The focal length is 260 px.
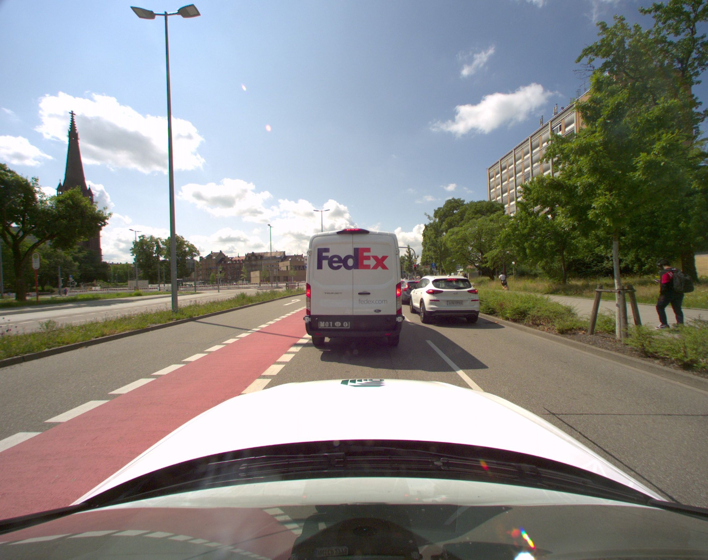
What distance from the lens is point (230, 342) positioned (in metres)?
6.59

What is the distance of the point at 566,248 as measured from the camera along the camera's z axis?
16.5m

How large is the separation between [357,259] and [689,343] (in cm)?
539

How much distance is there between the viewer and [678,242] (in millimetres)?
13494

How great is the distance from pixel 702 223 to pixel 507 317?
433 inches

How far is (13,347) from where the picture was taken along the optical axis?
5.76 metres

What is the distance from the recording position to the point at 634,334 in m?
4.82

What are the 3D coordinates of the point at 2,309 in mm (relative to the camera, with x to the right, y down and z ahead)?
(-22111, 1905, 16413)

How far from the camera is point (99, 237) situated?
80.5 ft

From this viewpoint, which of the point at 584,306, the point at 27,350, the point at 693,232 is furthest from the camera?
the point at 693,232

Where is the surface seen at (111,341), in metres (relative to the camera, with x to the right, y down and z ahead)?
(-6.28, 1.58, 6.71)

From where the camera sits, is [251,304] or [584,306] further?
[251,304]

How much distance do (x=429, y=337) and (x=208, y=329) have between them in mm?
6668

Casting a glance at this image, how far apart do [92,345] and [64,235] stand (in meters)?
24.7

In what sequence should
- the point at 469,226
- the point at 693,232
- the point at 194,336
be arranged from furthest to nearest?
the point at 469,226
the point at 693,232
the point at 194,336

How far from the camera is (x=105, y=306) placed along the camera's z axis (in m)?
19.8

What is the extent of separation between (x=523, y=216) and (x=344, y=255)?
16.7 m

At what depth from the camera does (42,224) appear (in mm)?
21071

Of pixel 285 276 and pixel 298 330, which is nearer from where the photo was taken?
pixel 298 330

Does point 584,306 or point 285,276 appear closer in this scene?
point 584,306

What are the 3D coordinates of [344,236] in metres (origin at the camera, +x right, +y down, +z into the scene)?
(-0.30, -0.84, 5.38)

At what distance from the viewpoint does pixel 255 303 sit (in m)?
15.9

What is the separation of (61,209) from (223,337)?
88.1ft
